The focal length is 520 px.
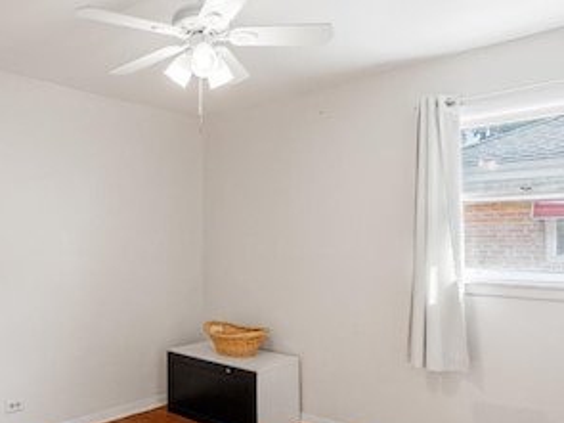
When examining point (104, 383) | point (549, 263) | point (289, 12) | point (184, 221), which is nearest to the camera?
point (289, 12)

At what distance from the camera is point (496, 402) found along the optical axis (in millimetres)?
3079

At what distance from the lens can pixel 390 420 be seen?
11.3 ft

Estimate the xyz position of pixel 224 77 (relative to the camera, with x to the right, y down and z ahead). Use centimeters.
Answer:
(-28, -61, 238)

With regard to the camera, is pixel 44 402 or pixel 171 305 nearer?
pixel 44 402

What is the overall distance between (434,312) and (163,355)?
2181 millimetres

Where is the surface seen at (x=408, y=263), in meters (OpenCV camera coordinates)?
(0.76, 0.33, 3.41)

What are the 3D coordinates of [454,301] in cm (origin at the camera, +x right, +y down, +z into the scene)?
(96, 53, 315)

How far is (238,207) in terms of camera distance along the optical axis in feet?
14.1

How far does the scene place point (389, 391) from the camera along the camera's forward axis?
346 cm

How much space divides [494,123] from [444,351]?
135 centimetres

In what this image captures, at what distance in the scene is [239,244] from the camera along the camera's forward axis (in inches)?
169

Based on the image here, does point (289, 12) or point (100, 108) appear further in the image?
point (100, 108)

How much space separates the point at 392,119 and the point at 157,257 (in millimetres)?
2074

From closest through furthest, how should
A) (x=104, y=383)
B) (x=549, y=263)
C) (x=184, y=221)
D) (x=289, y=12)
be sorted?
(x=289, y=12) → (x=549, y=263) → (x=104, y=383) → (x=184, y=221)

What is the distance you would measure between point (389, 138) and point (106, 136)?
2.04 meters

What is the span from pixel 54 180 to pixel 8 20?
1252mm

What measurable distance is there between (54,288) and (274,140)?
1.99m

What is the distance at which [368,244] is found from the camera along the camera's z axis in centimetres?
359

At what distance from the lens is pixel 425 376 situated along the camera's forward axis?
333 centimetres

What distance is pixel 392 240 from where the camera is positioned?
348 centimetres

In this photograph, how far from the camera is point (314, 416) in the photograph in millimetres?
3784
